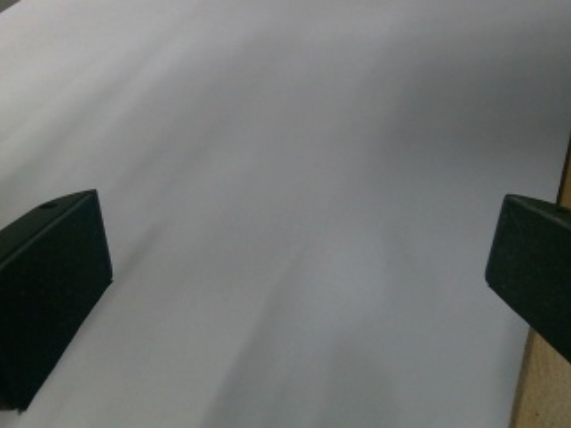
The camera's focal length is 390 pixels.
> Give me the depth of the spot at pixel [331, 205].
approx. 17.4 centimetres
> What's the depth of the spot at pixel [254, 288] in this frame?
approx. 15.4 centimetres
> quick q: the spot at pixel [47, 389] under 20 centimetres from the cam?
yes
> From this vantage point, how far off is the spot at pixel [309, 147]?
approx. 19.8 centimetres
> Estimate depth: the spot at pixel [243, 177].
approx. 19.3 centimetres
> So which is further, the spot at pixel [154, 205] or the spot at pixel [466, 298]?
the spot at pixel [154, 205]
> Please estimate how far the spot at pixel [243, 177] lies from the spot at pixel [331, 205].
approx. 4.8 centimetres
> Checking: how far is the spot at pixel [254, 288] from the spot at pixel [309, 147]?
approx. 8.1 centimetres
